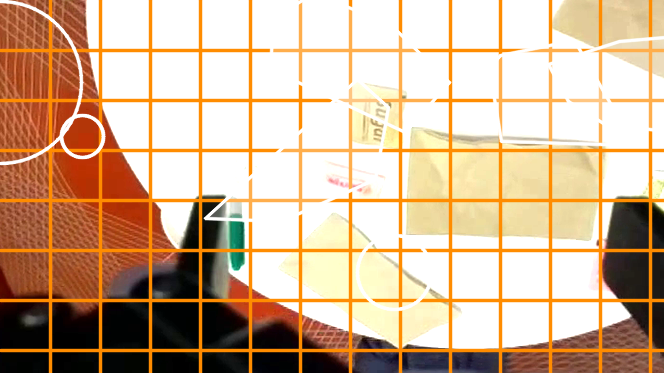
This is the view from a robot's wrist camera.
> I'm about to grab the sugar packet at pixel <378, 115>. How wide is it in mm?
46 mm.
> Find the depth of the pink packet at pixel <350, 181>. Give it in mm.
668 mm.
